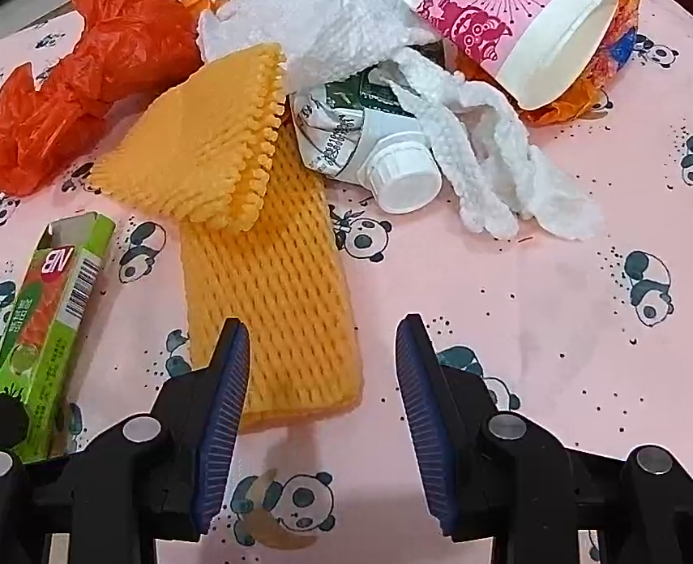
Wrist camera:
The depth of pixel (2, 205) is 25.5 cm.
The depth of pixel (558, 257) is 18.7 cm.
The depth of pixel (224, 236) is 18.7 cm.
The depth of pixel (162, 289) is 20.7 cm.
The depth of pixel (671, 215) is 18.6 cm.
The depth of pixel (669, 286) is 17.1 cm.
